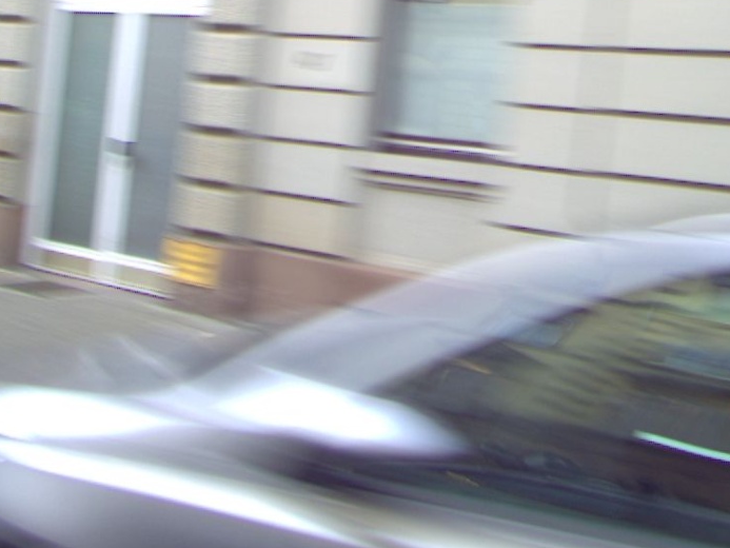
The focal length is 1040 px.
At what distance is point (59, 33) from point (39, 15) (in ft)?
0.71

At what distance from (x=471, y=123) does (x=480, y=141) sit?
0.16 m

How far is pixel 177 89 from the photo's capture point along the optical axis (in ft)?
27.1

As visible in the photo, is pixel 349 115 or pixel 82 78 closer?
pixel 349 115

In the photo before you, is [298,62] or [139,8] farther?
[139,8]

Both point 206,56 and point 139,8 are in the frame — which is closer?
point 206,56

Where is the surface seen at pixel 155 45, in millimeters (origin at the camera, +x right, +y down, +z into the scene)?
(-1693, -1790, 8407)

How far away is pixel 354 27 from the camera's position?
23.6 feet

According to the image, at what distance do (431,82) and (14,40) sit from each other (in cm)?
390

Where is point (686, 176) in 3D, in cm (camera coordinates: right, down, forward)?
(187, -55, 594)

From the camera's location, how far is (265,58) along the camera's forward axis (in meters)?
7.63

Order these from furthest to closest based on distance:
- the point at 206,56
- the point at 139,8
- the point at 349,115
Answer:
the point at 139,8 → the point at 206,56 → the point at 349,115

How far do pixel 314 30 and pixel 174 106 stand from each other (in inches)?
60.2

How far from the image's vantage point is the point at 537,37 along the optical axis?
21.1ft

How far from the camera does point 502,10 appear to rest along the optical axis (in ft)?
22.8

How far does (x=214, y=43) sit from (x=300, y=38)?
69 centimetres

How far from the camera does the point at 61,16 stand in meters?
9.03

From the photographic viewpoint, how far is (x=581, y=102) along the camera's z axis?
6268 mm

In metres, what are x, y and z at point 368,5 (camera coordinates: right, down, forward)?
(0.03, -1.80, 7.13)

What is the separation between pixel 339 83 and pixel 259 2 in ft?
2.90

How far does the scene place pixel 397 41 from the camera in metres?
7.33

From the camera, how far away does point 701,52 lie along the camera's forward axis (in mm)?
5884

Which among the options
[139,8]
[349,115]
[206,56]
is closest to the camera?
[349,115]
